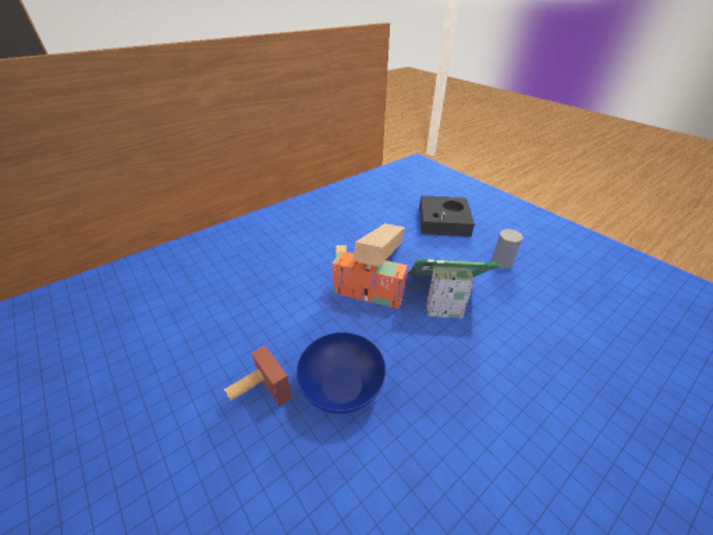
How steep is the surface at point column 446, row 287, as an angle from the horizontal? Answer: about 90°
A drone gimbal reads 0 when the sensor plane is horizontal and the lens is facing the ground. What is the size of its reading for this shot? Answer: about 49°
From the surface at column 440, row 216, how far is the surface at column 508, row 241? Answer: about 17.6 centimeters
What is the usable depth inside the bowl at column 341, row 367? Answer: about 4.4 centimeters
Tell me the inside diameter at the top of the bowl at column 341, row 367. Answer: about 12.3 centimeters
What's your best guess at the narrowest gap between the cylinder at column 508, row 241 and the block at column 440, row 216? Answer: about 7.7 centimeters
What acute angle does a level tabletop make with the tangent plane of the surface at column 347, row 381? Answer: about 0°
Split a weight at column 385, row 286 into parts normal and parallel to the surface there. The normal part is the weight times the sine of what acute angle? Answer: about 0°
